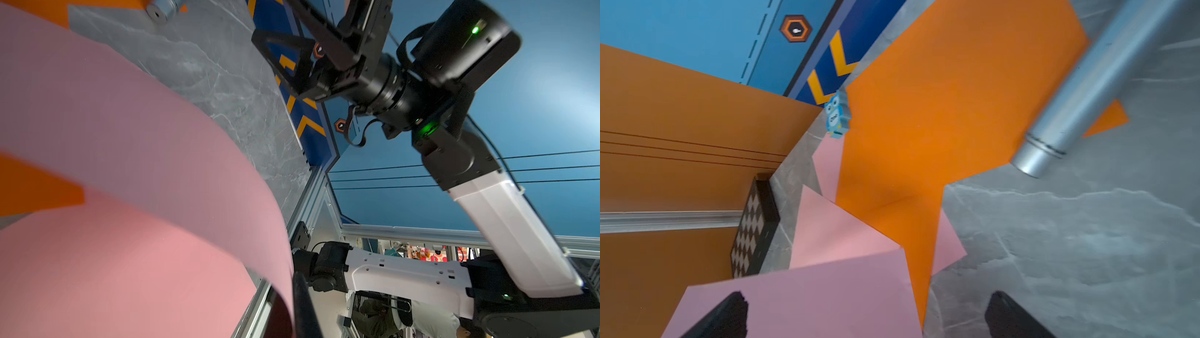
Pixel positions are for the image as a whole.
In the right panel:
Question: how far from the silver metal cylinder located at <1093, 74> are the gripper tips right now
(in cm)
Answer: 19.7 cm

